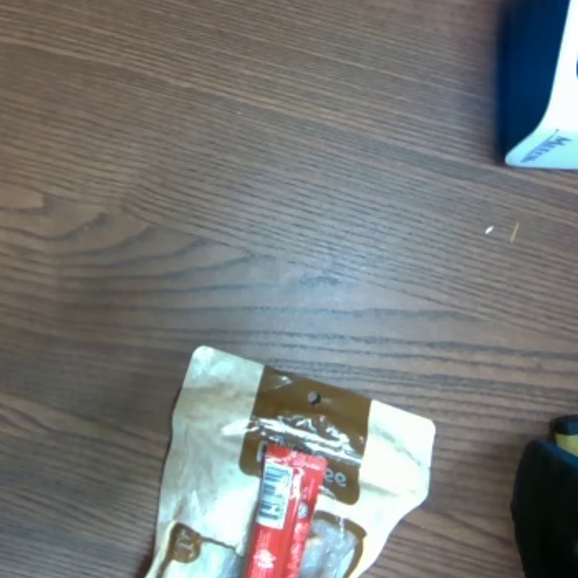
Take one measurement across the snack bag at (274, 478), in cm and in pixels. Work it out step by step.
Real span ≈ 15.2 cm
Opposite edges: (167, 461), (420, 503)
Span in the image = sqrt((420 - 167)^2 + (503 - 461)^2) = 256 px
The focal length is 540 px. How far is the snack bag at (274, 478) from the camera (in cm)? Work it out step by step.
Depth = focal length * real span / span in the image = 540 * 15.2 / 256 = 32.1 cm
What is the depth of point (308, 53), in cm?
34.0
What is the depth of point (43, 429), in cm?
32.7
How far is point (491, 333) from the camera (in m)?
0.335
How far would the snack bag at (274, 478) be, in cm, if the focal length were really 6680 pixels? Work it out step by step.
Depth = focal length * real span / span in the image = 6680 * 15.2 / 256 = 396.6 cm
